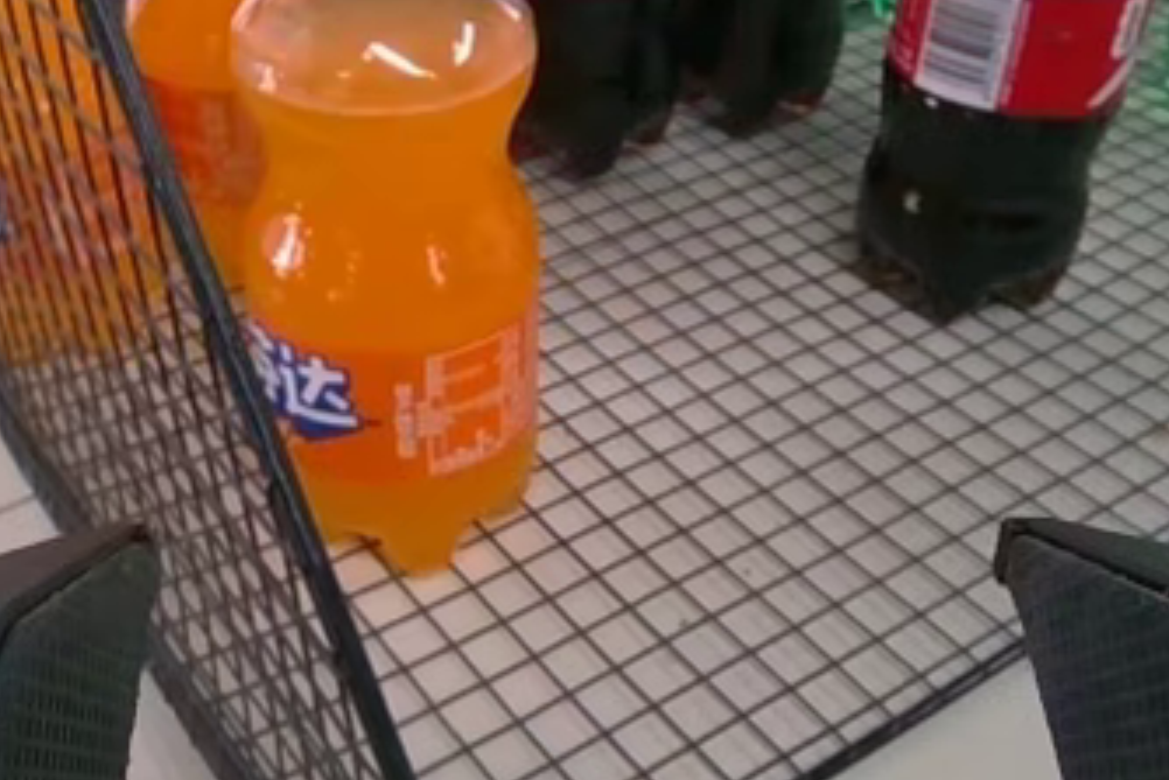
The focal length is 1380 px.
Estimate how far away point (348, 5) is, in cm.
23.7
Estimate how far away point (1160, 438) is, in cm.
33.6
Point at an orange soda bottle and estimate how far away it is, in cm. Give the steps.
Pixel: (379, 47)
Endpoints: (262, 182), (514, 177)
Size in the image = sqrt((514 - 262)**2 + (182 - 177)**2) = 252 px
Real size ~ 4.7 cm
Depth = focal length * real size / size in the image = 1380 * 4.7 / 252 = 25.7 cm
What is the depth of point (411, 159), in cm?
24.4
